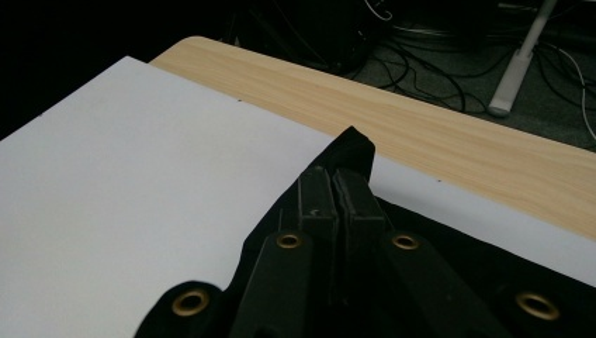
How much extra distance from the camera does point 139,68 have compared with point 165,262?
(a) 24 centimetres (b) 16 centimetres (c) 7 centimetres (d) 11 centimetres
(b) 16 centimetres
Say which is more distant from the camera: point 148,155 or point 444,20.
(a) point 148,155 (b) point 444,20
(b) point 444,20
Find the distance between point 110,207 and the camera.
(a) 25 centimetres (b) 16 centimetres
(a) 25 centimetres
Please estimate how far point 139,68 lies from point 565,99.
(a) 70 centimetres (b) 139 centimetres (c) 35 centimetres (d) 18 centimetres
(b) 139 centimetres
Depth to point 565,99, please.
(a) 110 centimetres (b) 240 centimetres
(a) 110 centimetres
For this image, determine the depth of point 86,195.
(a) 39 centimetres (b) 84 centimetres (c) 26 centimetres (d) 57 centimetres
(c) 26 centimetres
How far is point 110,207 located from point 444,20?
(a) 79 centimetres (b) 163 centimetres
(b) 163 centimetres
